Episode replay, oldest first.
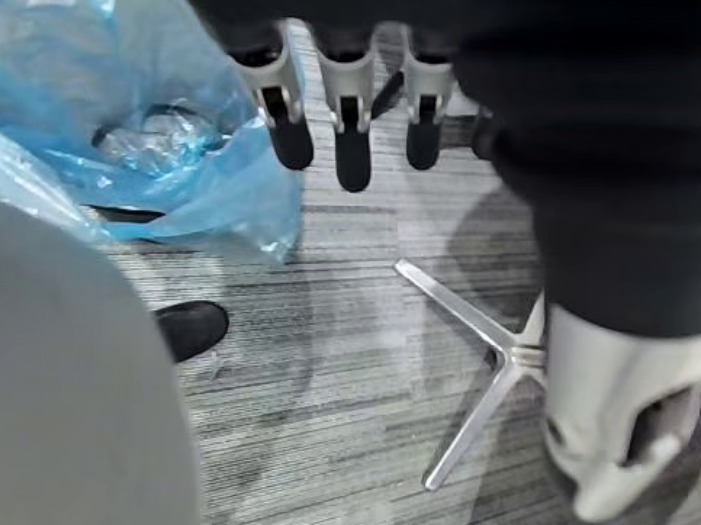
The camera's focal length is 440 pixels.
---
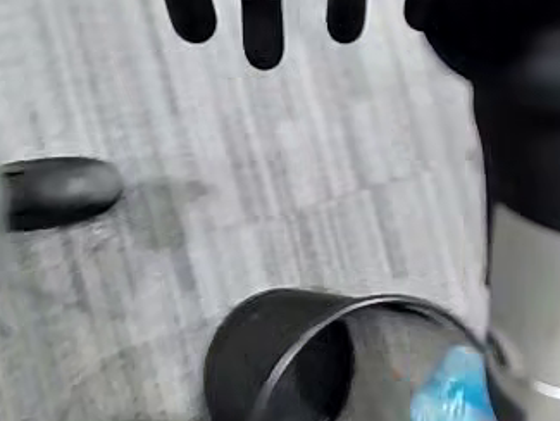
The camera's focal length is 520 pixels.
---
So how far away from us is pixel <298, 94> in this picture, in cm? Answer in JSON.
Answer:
{"result_cm": 61.8}
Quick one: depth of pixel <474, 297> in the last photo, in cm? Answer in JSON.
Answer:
{"result_cm": 69.0}
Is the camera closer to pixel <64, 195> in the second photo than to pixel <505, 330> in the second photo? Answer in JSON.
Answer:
{"result": false}
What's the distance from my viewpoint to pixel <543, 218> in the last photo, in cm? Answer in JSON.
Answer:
{"result_cm": 6.5}
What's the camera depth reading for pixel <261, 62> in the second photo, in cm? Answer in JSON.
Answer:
{"result_cm": 18.2}
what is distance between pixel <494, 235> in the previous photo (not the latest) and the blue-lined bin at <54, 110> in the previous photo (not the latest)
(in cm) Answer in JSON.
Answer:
{"result_cm": 61.0}
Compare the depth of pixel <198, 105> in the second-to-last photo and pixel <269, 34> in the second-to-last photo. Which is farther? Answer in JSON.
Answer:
{"result": "pixel <198, 105> in the second-to-last photo"}
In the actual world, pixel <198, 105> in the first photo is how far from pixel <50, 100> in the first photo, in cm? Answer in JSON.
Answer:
{"result_cm": 16.7}
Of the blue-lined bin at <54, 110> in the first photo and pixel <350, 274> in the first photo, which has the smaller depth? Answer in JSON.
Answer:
{"result": "blue-lined bin at <54, 110> in the first photo"}
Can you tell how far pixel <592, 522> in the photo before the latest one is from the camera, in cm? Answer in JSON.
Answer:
{"result_cm": 72.6}
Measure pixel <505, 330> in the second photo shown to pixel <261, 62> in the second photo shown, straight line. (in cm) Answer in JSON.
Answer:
{"result_cm": 12.8}
